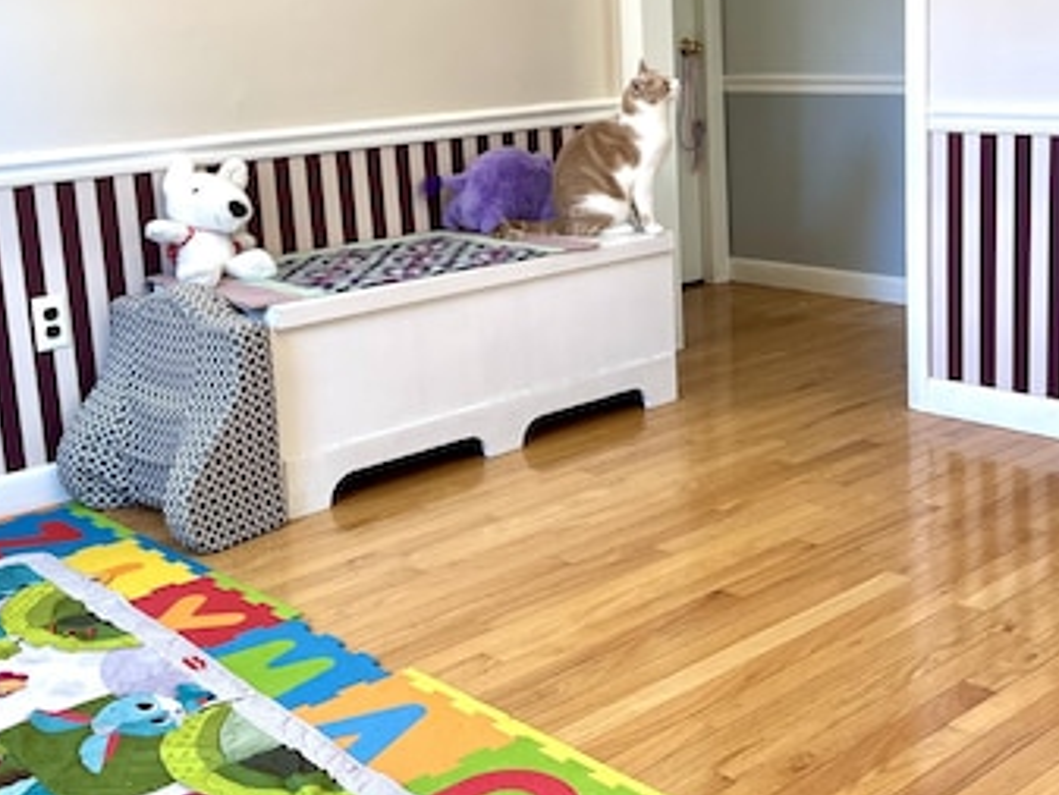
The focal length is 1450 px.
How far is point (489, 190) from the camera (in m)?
3.779
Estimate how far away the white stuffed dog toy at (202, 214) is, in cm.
317.6
